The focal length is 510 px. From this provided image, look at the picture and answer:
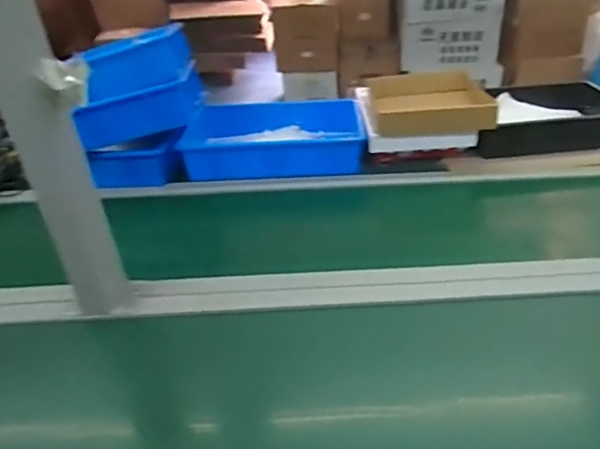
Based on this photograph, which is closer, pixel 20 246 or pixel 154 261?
pixel 154 261

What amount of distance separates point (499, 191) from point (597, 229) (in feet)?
0.97

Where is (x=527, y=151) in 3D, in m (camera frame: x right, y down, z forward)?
(0.531, -0.172, 1.118)

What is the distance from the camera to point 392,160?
1.14m

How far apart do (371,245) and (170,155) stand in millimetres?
476

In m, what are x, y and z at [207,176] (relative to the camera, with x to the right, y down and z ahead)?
(-0.203, -0.111, 1.179)

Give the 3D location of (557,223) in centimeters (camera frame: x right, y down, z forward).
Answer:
(65.0, -0.3, 120.7)

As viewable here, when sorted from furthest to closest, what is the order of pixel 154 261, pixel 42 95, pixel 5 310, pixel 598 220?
pixel 598 220 > pixel 154 261 > pixel 5 310 > pixel 42 95

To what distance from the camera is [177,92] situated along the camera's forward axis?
113.1 cm

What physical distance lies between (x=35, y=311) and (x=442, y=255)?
33.02 inches

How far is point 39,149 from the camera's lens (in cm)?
68.7

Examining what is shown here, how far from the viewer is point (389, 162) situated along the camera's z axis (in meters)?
1.15

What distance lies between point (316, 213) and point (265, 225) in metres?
0.11

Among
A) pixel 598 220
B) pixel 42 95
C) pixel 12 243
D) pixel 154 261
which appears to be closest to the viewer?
pixel 42 95

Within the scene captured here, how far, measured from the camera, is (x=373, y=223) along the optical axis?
43.46 inches

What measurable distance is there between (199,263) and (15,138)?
47.0 cm

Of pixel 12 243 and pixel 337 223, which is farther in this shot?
pixel 12 243

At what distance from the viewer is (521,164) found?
1128 millimetres

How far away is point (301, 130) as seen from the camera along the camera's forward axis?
4.423 ft

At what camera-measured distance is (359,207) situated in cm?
110.3

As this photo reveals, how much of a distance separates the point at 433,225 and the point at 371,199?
0.17 metres

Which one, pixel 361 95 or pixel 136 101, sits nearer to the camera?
pixel 136 101

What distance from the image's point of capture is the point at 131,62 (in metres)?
0.98
